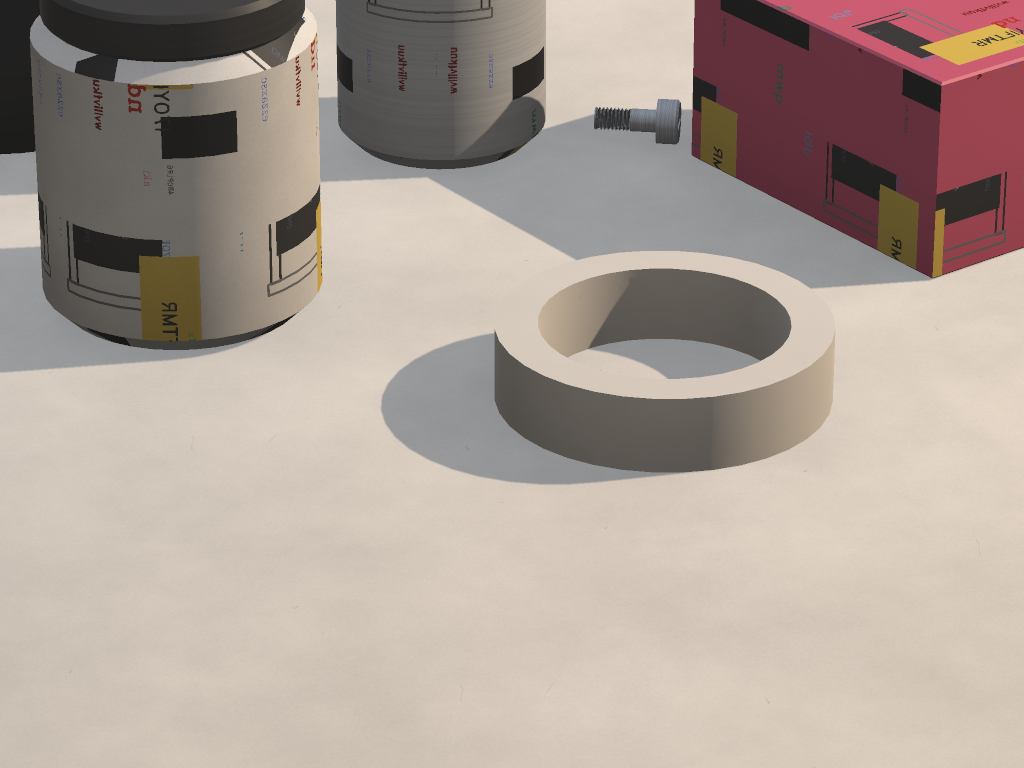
From the lens, the bolt located at x=644, y=120 is about 1.50 m away.
The distance from the bolt located at x=644, y=120 to pixel x=273, y=480 is 0.27 m.
Pixel x=976, y=347 appears at a camera distance of 1.36 m.
The z-distance from the camera to pixel x=603, y=315 is 1.36 m.
Looking through the camera, pixel x=325, y=43 is about 1.58 m away.
